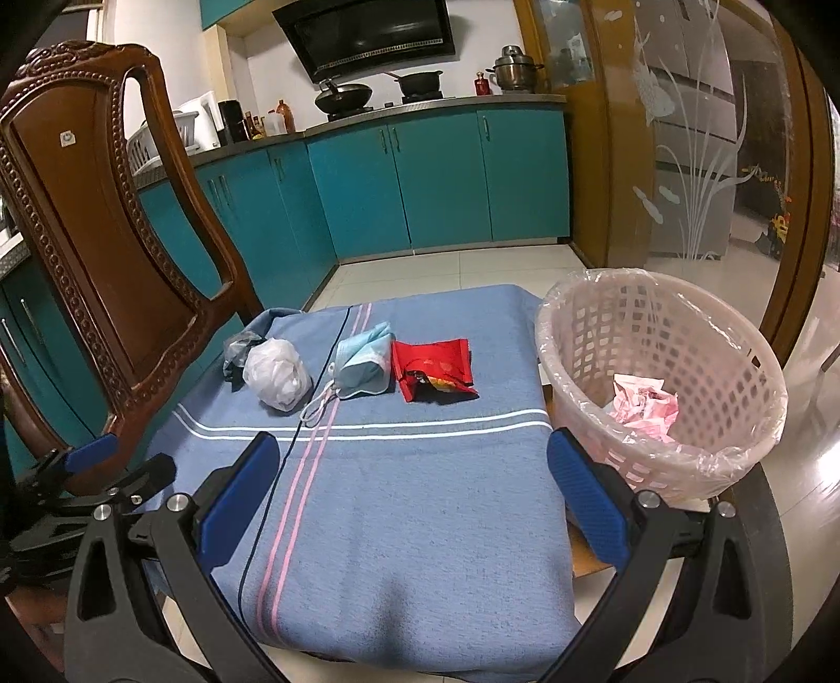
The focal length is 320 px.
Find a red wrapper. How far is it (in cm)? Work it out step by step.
Position in the image: (441, 363)
Endpoints: (395, 371), (469, 364)
Apparent size = √((469 − 395)² + (371 − 364)²) = 74 px
Real size ≈ 7.3 cm
Distance from the camera = focal length × real size ÷ apparent size = 320 × 7.3 ÷ 74 = 31.6 cm
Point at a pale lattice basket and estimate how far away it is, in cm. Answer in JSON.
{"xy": [602, 323], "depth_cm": 35.5}
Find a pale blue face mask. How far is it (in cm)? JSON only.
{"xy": [360, 368], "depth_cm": 30.9}
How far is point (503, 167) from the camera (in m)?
1.32
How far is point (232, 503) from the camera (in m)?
0.07
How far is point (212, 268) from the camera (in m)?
0.79
